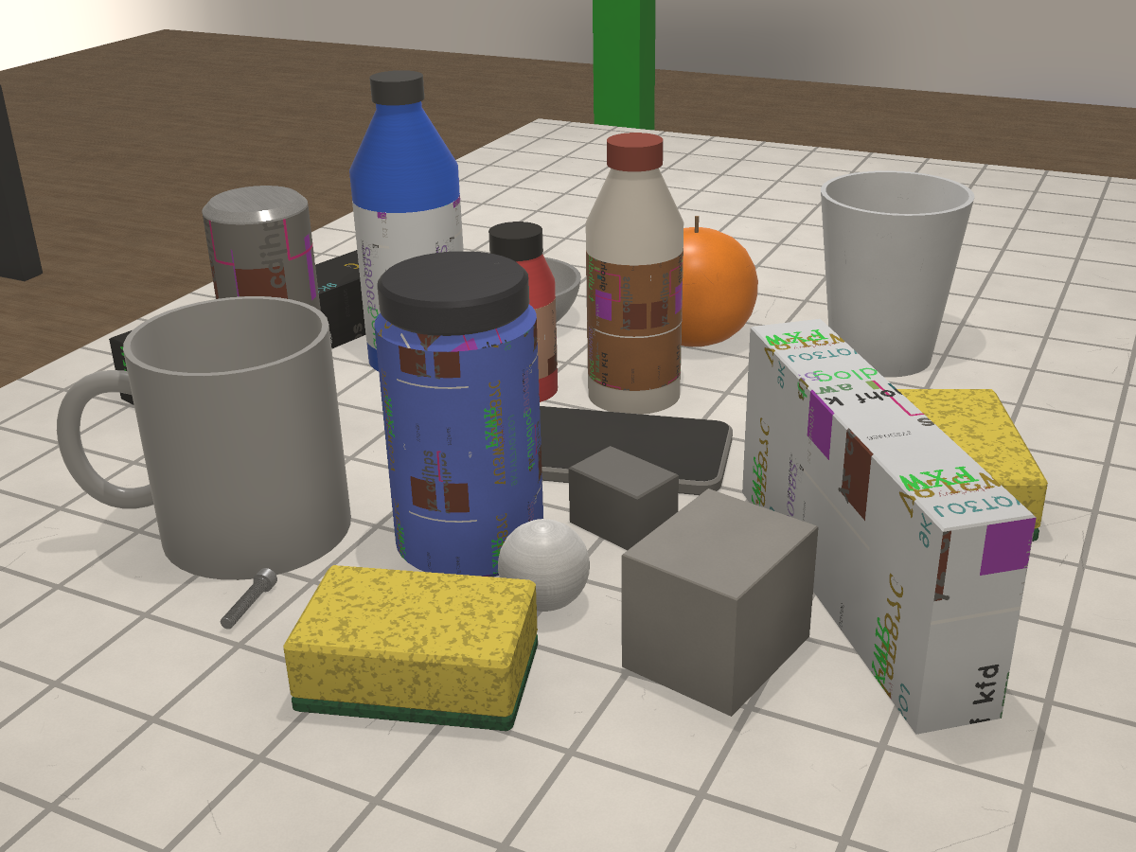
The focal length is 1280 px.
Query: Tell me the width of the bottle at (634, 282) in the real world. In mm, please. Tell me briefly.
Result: 52 mm or so.
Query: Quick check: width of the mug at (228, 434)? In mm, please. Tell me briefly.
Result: 127 mm or so.
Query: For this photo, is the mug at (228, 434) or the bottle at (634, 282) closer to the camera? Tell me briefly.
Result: The mug.
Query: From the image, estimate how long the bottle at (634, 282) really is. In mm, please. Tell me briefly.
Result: 154 mm.
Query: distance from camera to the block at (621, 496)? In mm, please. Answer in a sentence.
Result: It's roughly 587 mm from the lens.
